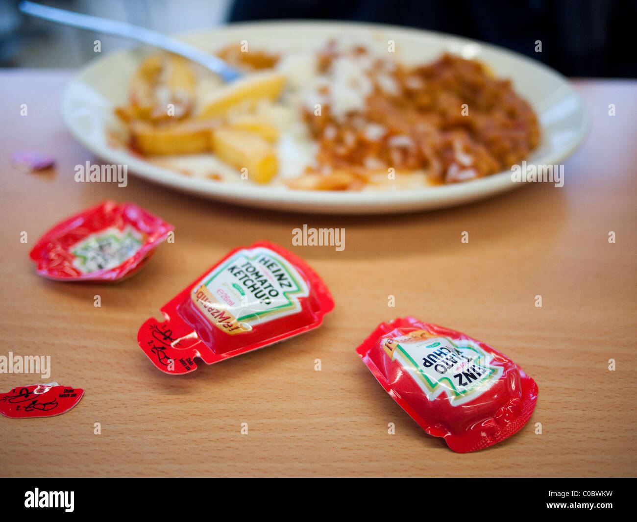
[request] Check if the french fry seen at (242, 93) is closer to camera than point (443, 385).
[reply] no
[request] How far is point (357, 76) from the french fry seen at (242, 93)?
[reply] about 6.9 cm
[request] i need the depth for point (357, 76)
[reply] about 45.0 cm
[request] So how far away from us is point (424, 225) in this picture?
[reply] about 36.5 cm
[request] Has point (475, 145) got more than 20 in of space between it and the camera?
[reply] no
